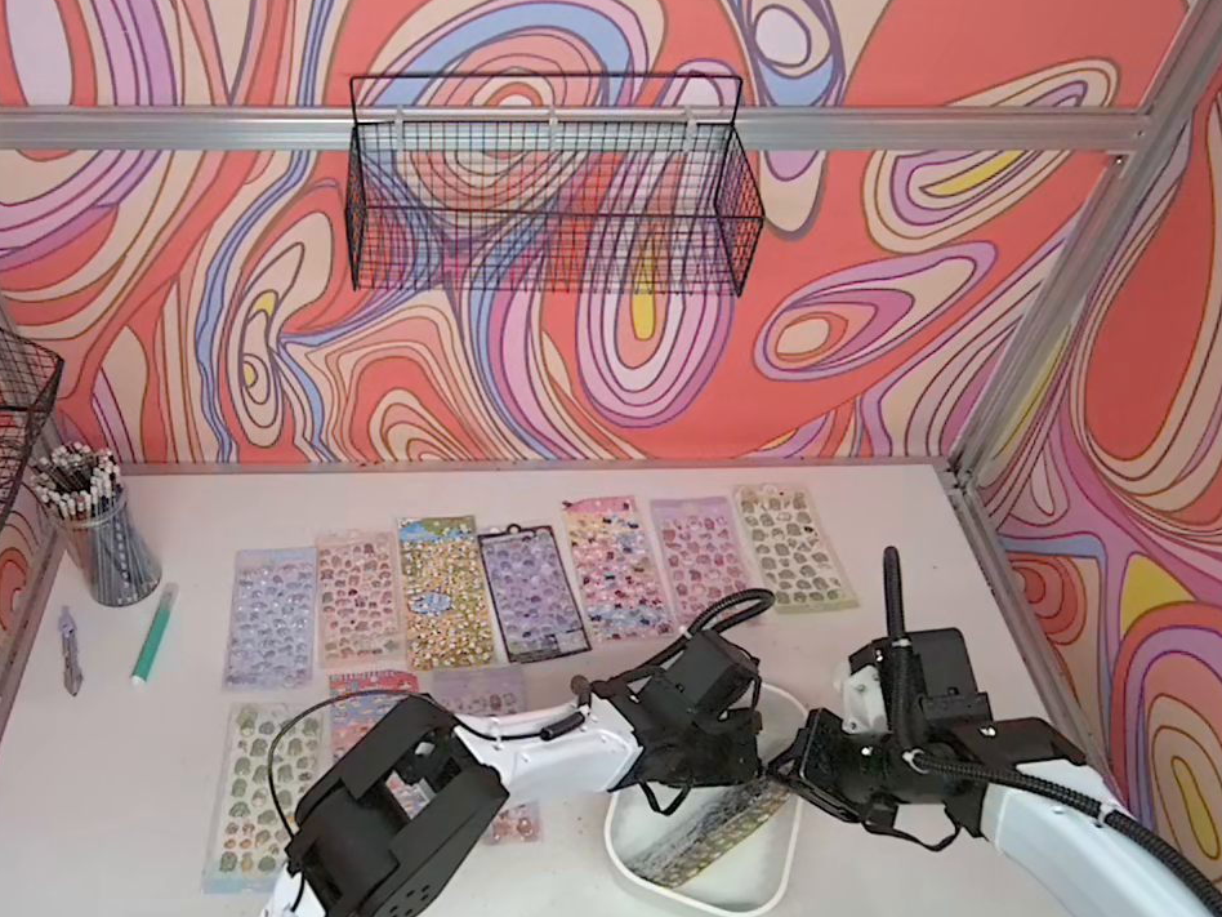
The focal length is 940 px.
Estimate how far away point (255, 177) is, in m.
0.97
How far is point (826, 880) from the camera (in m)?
0.90
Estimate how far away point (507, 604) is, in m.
1.09
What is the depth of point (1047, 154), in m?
0.96
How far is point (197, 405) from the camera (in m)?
1.19
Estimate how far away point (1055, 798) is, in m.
0.56
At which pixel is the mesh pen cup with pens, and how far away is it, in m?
(79, 488), 0.965 m
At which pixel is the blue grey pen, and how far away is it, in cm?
(67, 627), 105.4 cm
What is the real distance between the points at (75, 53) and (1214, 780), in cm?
123.7
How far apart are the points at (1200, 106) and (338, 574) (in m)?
0.97
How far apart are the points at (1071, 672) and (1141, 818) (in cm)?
17.0
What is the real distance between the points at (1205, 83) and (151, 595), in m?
1.17
